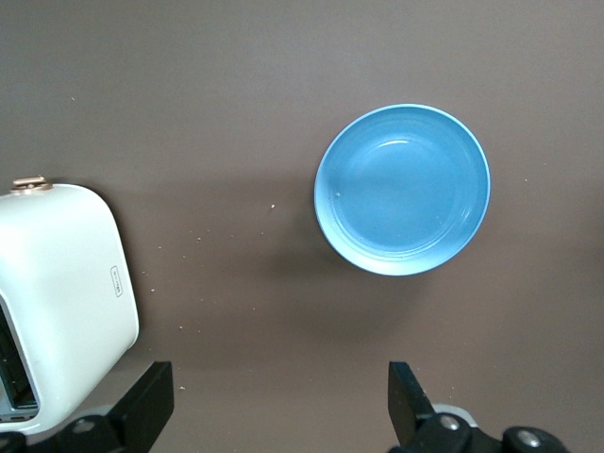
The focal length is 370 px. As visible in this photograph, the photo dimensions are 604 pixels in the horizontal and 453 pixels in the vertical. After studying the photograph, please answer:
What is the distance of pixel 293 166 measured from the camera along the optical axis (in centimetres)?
43.4

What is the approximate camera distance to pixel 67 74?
0.409 metres

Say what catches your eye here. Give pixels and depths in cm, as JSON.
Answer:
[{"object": "toaster", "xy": [57, 303], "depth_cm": 33.7}]

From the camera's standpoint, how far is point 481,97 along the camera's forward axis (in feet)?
1.337

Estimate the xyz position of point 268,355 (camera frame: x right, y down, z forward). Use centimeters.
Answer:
(-5.1, 17.5, 51.2)

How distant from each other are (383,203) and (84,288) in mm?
342

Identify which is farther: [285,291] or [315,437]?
[315,437]

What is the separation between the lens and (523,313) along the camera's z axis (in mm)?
485

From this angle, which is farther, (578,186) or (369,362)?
(369,362)

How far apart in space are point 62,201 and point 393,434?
1.779 ft

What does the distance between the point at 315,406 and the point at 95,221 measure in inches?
15.33

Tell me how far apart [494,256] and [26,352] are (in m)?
0.513

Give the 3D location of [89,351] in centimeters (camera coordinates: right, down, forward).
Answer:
(-22.5, 12.6, 37.7)

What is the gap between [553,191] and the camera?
436mm

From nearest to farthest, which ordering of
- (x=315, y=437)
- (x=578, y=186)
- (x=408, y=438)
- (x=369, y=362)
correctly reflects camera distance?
(x=408, y=438) < (x=578, y=186) < (x=369, y=362) < (x=315, y=437)

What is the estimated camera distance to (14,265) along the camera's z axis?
0.304 metres

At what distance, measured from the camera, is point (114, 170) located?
0.439m

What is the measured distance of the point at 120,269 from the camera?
1.454ft
